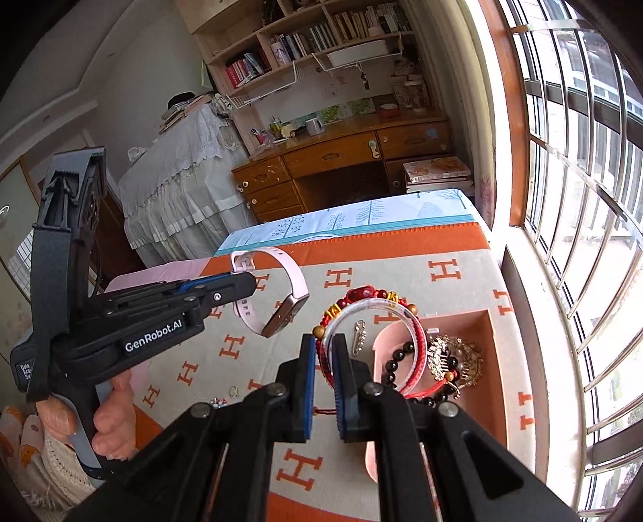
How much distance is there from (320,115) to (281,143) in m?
0.355

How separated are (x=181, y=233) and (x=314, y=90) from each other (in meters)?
1.373

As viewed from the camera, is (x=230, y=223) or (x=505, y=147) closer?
(x=505, y=147)

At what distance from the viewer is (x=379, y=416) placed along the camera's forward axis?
67mm

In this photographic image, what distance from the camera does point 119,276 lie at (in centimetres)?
143.1

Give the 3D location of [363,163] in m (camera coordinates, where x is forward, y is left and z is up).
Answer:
(1.083, -0.198, 0.546)

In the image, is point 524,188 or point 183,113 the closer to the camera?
point 524,188

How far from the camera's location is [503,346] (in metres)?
0.225

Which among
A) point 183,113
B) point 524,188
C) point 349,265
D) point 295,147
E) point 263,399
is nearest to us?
point 263,399

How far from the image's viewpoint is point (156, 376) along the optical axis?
1.289ft

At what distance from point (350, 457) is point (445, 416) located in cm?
20.8

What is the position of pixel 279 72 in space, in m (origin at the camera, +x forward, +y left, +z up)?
(1.048, 0.248, 1.195)

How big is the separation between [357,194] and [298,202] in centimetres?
36.8

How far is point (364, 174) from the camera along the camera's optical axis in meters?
1.285

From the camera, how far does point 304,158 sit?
3.756 ft

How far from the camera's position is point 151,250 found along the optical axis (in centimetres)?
190.5

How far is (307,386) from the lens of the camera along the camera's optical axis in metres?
0.083
